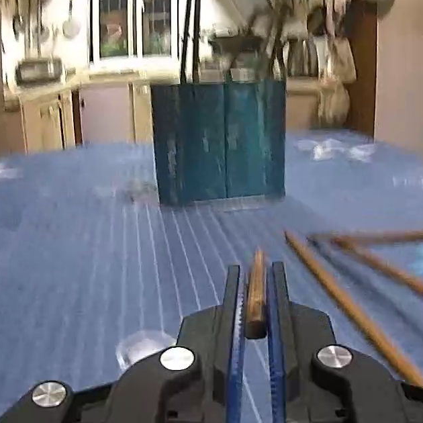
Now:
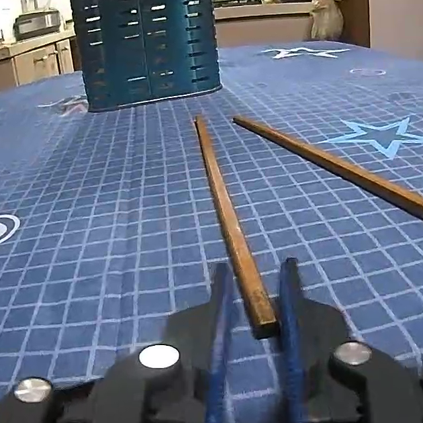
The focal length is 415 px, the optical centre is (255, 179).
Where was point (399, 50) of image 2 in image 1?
[400, 133]
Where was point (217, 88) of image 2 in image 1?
[283, 195]
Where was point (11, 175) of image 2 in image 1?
[125, 284]
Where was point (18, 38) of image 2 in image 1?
[19, 84]
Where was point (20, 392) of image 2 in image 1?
on the gripper
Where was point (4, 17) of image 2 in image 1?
[9, 61]
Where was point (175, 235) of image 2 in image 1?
hidden
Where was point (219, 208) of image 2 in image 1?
[368, 339]
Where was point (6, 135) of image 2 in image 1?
[80, 225]
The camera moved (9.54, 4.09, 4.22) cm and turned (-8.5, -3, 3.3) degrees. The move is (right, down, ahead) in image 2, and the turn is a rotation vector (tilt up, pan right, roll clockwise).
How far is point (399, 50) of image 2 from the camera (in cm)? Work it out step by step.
Same point in image 1: (400, 133)
Lens distortion: too large to triangulate
Estimated depth ≈ 146.5 cm
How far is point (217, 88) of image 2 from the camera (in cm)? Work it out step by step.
Same point in image 1: (283, 195)
Lens distortion: small
With the camera's turn undone = (283, 195) rotated by (8.5, 3, -3.3) degrees = (304, 131)
Parallax in x = 304 - 217 = 87 px
Pixels from centre = 304 - 255 = 49 px
Depth = (focal length · move right - pixels from centre · move ahead) / parallax = (415 · 9.54 - 49 · 4.22) / 87 = (3959.1 - 206.78) / 87 = 3752.32 / 87 = 43.1 cm
